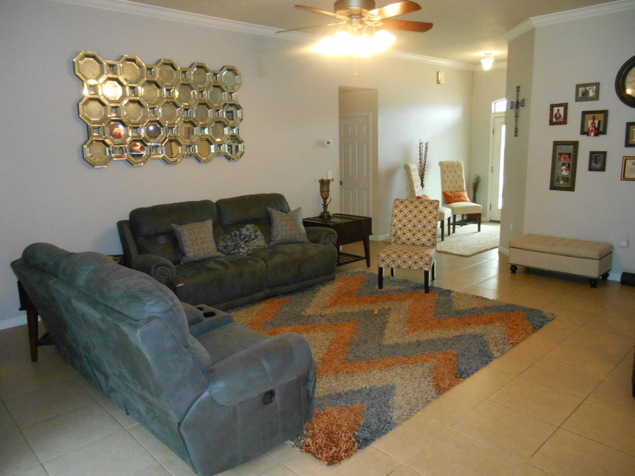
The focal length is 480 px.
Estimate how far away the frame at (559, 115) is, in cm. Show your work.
Edge pixels: (558, 103), (558, 125)
Actual size ≈ 26.2 cm
Size in the image = 125 - 103 = 22 px
Depth = focal length × actual size / size in the image = 480 × 26.2 / 22 = 571.6 cm
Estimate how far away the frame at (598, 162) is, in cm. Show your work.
Edge pixels: (597, 151), (597, 171)
Actual size ≈ 23.4 cm
Size in the image = 171 - 151 = 20 px
Depth = focal length × actual size / size in the image = 480 × 23.4 / 20 = 561.6 cm
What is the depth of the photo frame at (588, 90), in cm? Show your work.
Edge pixels: (574, 92), (599, 92)
Actual size ≈ 27.6 cm
Size in the image = 599 - 574 = 25 px
Depth = focal length × actual size / size in the image = 480 × 27.6 / 25 = 529.9 cm
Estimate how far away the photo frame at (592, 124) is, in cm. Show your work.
Edge pixels: (580, 123), (607, 123)
Actual size ≈ 29.3 cm
Size in the image = 607 - 580 = 27 px
Depth = focal length × actual size / size in the image = 480 × 29.3 / 27 = 520.9 cm
